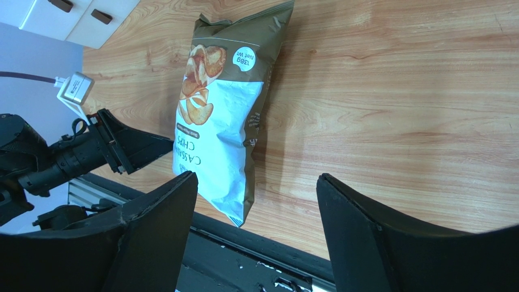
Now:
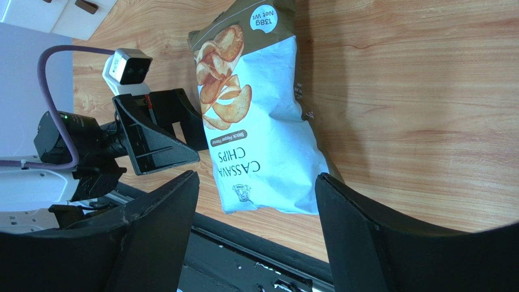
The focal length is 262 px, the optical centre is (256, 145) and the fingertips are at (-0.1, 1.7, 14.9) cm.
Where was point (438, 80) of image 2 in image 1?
[429, 87]
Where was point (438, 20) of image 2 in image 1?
[428, 34]
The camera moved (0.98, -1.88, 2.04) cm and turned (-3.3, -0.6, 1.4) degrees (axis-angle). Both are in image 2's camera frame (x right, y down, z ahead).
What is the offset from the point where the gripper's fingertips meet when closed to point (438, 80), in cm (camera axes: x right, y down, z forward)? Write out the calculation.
Same point in image 1: (429, 87)
Lens distortion: small
Corrected for the turn = (429, 87) rotated by (3.3, 0.6, -1.4) degrees = (434, 66)
Shift in y = 66 - 80 = -14 px
Pixels from centre = 66 - 145 = -79 px
Depth = (focal length * move down - pixels from centre * move ahead) / shift = (262 * (-1.88) - (-79) * 2.04) / (-14) = (-492.56 - (-161.16)) / (-14) = -331.4 / (-14) = 23.7 cm
Right of the camera ≈ 16.8 cm
Down from the camera ≈ -5.9 cm
Offset = (right, down, depth) - fingertips = (16.8, -5.9, 23.7) - (-0.1, 1.7, 14.9) = (16.9, -7.6, 8.8) cm
Would the fingertips close on that exact spot? no
